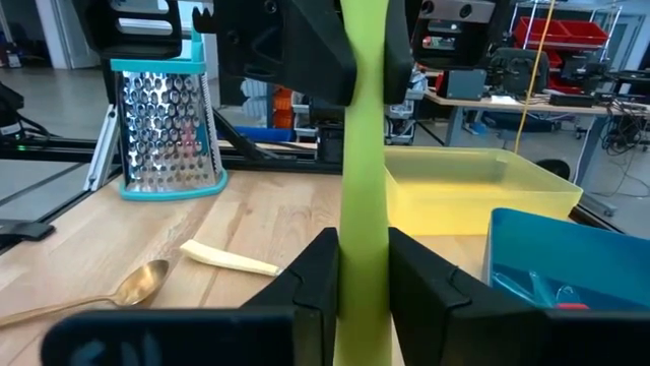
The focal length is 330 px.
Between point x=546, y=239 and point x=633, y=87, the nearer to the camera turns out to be point x=546, y=239.
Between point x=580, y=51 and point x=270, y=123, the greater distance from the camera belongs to point x=580, y=51.
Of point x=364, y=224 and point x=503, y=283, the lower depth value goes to point x=364, y=224.
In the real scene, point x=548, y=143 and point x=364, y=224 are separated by 4.1 m, point to point.
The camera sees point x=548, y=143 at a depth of 3.4 m.
